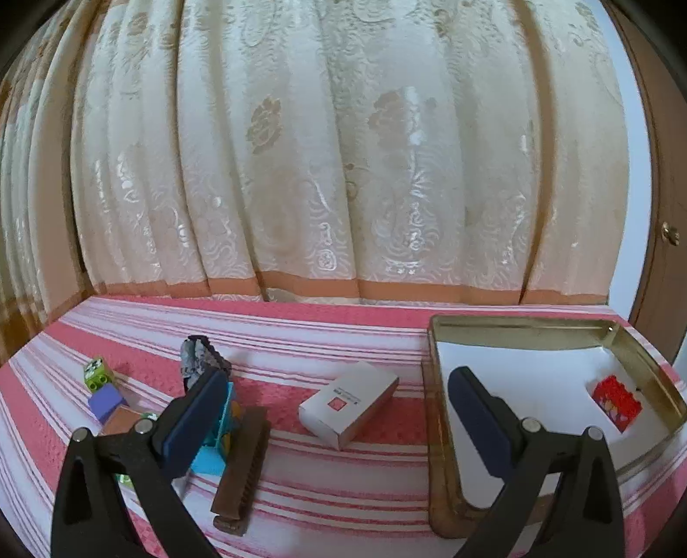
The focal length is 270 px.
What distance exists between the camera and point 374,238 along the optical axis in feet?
1.19

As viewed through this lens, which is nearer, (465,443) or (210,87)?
(465,443)

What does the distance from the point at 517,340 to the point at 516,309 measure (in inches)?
4.87

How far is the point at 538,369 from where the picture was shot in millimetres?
222

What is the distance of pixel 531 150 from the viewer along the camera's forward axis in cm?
27.0

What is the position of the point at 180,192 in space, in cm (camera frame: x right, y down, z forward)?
(-24.3, -13.4, 33.2)

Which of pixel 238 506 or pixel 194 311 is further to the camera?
pixel 194 311

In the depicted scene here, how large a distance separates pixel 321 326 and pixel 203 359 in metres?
0.17

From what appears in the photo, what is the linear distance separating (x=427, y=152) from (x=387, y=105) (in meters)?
0.08

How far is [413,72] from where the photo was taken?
10.04 inches

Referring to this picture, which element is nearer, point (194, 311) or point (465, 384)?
point (465, 384)

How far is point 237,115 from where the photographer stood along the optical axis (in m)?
0.33

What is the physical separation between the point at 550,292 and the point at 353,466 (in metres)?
0.42

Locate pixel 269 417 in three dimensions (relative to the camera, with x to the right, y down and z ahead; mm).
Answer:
(-62, 117, 197)

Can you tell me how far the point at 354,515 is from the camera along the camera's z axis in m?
0.12

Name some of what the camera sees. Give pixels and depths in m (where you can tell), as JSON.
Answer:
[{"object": "brown comb", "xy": [242, 466], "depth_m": 0.127}, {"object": "cyan brick", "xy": [214, 448], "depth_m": 0.121}, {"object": "dark clip", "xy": [201, 357], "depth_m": 0.182}, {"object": "purple block", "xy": [108, 401]}, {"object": "cream curtain", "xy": [323, 170], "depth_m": 0.317}, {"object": "gold metal tray", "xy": [519, 329], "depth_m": 0.257}]

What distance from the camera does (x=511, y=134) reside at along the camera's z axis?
0.27 m

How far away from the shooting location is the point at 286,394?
0.735 feet
